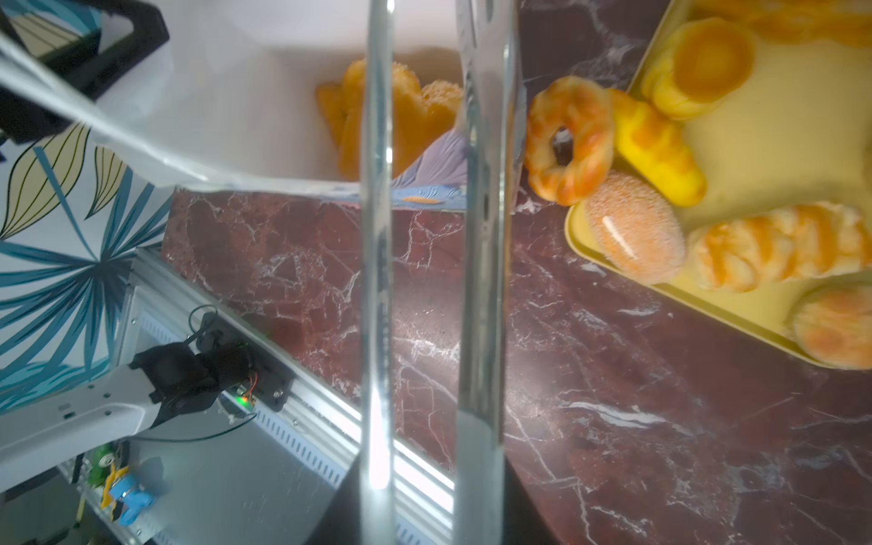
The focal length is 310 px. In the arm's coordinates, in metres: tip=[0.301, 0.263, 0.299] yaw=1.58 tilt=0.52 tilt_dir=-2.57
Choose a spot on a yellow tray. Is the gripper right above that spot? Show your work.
Yellow tray: pixel (779, 146)
Where the gripper would land: (501, 307)
Offset right in the image ≈ 0.243 m
Offset up in the image ≈ 0.149 m
Image right, in the arm's axes = (cos(yaw), sin(yaw)) = (cos(1.58), sin(1.58)) = (-0.009, 1.000)
Image up, in the arm's axes = (-sin(yaw), cos(yaw)) = (-1.000, -0.009)
Move = offset right × image right + offset up × image up = 0.243 × (-0.009, 1.000) + 0.149 × (-1.000, -0.009) = (-0.151, 0.242) m
Goal = tip + move = (0.301, 0.263) + (-0.151, 0.242) = (0.150, 0.505) m
Distance to move = √((-0.151)² + 0.242²) = 0.285 m
Lined up (within 0.02 m)? 0.285 ≥ 0.02, so no
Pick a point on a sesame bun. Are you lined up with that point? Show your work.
Sesame bun: pixel (631, 218)
Where the gripper would land: (501, 307)
Offset right in the image ≈ 0.117 m
Offset up in the image ≈ 0.088 m
Image right, in the arm's axes = (cos(yaw), sin(yaw)) = (cos(1.58), sin(1.58)) = (-0.009, 1.000)
Image up, in the arm's axes = (-sin(yaw), cos(yaw)) = (-1.000, -0.009)
Move = offset right × image right + offset up × image up = 0.117 × (-0.009, 1.000) + 0.088 × (-1.000, -0.009) = (-0.089, 0.116) m
Goal = tip + move = (0.301, 0.263) + (-0.089, 0.116) = (0.212, 0.379) m
Distance to move = √((-0.089)² + 0.116²) = 0.146 m
Lined up (within 0.02 m)? 0.146 ≥ 0.02, so no
